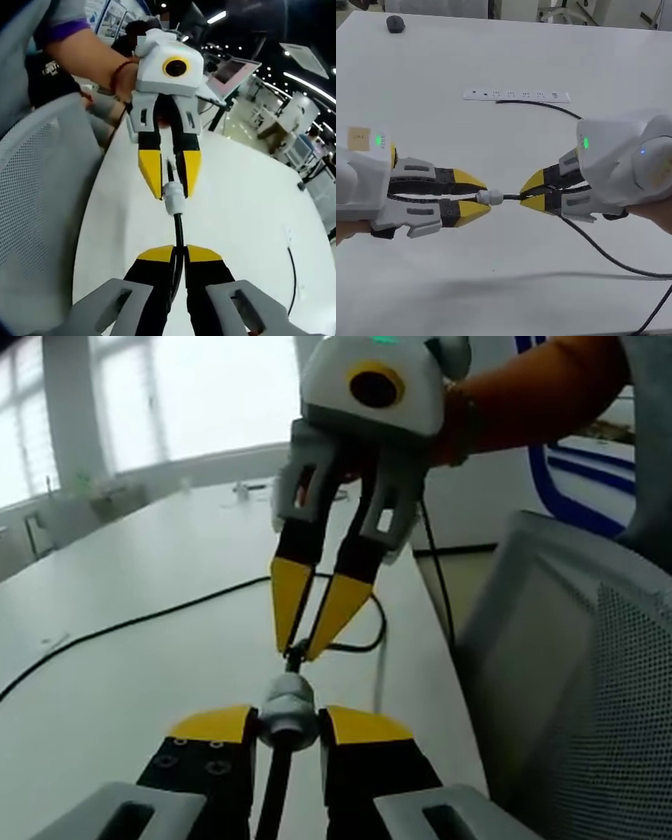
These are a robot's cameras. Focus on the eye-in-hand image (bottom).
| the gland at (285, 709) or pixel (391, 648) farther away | pixel (391, 648) |
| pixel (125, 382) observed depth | 224.1 cm |
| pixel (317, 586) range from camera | 57.5 cm |
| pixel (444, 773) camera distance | 24.1 cm |
